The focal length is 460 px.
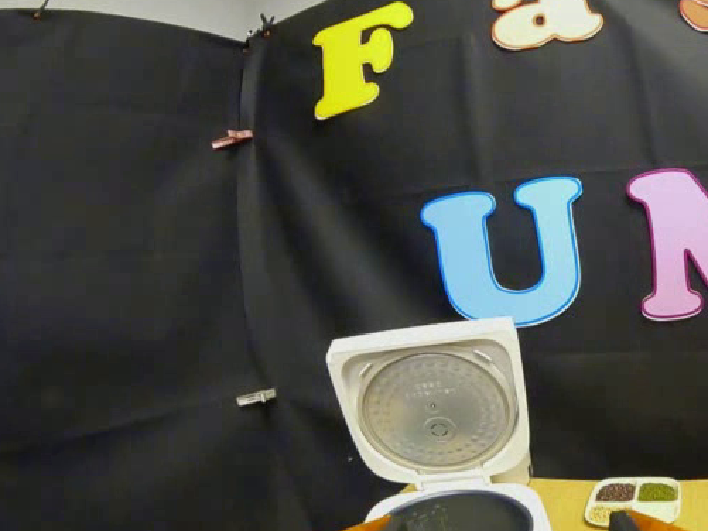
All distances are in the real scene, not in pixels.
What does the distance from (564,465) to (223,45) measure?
5.177ft

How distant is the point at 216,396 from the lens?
3.416 feet

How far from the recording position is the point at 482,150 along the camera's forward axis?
2.809 ft

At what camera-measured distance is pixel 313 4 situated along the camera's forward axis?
115.1 cm

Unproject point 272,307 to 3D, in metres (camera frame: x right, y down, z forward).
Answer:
(-0.214, 0.115, 1.151)

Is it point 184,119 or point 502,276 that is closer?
point 502,276

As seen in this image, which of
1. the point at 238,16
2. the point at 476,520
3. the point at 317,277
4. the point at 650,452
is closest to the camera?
the point at 476,520

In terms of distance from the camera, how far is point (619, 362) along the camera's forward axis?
70.7cm

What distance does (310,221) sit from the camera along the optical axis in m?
1.087

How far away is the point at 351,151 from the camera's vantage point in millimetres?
1041

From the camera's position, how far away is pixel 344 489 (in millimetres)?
1073

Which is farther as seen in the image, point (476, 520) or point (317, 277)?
point (317, 277)

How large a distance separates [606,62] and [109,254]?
112.7 centimetres

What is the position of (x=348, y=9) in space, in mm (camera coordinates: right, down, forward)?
(-78, -782, 1053)

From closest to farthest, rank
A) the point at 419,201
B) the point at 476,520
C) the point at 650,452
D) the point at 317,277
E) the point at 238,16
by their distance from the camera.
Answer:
1. the point at 476,520
2. the point at 650,452
3. the point at 419,201
4. the point at 317,277
5. the point at 238,16

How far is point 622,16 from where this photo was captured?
0.661 metres

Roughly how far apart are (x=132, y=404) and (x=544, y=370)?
2.952 feet

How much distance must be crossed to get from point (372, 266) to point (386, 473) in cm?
55.5

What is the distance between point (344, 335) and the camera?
1.058 m

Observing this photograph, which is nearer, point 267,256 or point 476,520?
point 476,520

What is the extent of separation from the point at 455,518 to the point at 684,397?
49.8cm

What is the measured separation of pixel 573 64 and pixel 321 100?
0.607 metres

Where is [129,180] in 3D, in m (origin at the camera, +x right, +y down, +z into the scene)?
(-0.564, -0.242, 0.997)
